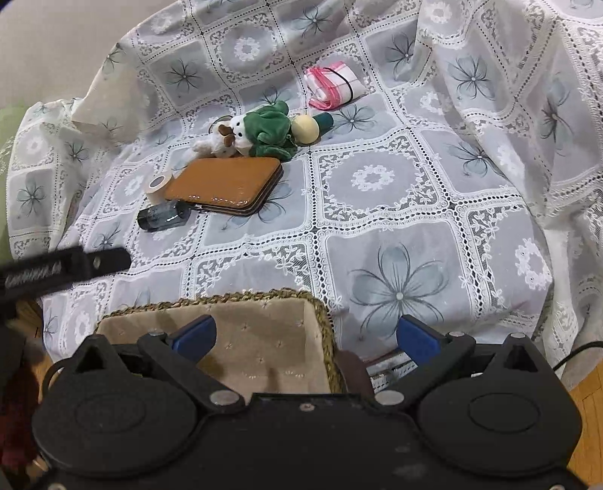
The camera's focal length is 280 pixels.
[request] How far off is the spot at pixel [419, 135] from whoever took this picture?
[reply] 11.0 in.
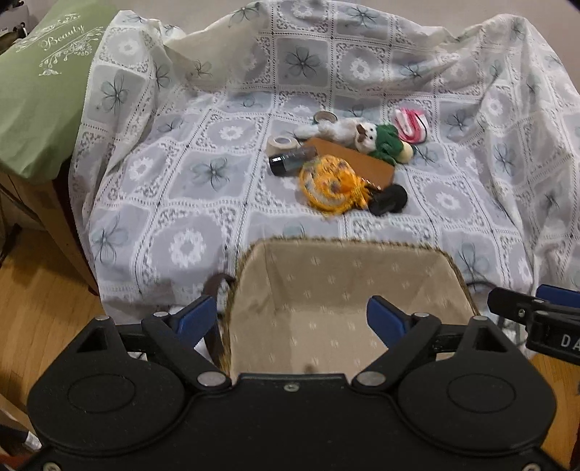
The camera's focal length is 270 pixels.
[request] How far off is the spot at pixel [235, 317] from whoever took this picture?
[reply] 8.0 in.
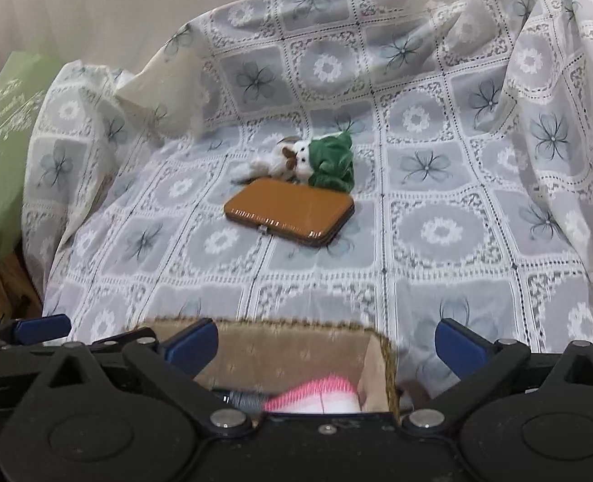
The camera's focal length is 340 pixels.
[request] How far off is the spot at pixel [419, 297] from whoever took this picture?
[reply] 10.4 in.
